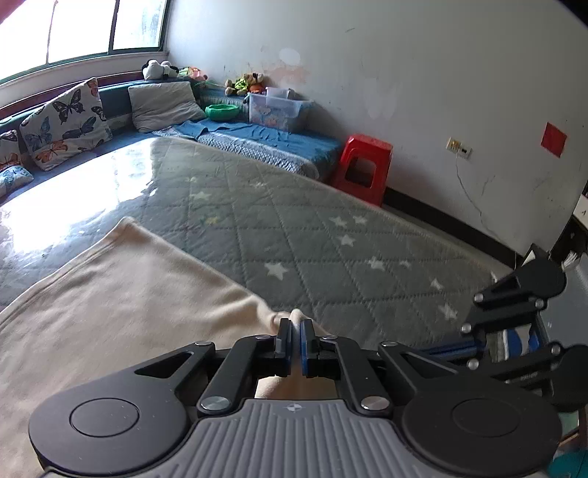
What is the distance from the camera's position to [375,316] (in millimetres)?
232

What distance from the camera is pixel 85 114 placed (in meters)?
1.168

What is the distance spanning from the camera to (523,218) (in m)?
1.491

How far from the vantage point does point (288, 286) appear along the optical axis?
24.0 cm

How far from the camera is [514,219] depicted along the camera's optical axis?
1.534 meters

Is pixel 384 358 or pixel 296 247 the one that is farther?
pixel 296 247

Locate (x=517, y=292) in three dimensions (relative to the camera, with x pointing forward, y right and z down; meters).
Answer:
(0.152, 0.164, 0.025)

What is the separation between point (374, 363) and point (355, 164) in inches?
69.01

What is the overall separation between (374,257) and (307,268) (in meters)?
0.087

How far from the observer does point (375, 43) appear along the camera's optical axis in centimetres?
139.3

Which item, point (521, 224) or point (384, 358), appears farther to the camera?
point (521, 224)

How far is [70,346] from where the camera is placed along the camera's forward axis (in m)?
0.139

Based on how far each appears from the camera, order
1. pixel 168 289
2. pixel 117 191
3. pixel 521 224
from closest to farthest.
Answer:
pixel 168 289 → pixel 117 191 → pixel 521 224

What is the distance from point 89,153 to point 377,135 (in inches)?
76.70

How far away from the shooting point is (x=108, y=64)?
1614 millimetres

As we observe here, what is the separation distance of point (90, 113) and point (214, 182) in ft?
5.599

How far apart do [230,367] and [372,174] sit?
1787mm

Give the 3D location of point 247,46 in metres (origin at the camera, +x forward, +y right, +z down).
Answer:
(1.781, -0.414, -1.813)

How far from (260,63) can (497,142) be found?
1.929 meters

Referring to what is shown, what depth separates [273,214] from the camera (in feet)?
1.086

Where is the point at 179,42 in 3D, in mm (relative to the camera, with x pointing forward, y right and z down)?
(1985, -1231, -2272)

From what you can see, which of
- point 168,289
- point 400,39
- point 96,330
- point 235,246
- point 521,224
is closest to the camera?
point 96,330

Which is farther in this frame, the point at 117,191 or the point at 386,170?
the point at 386,170
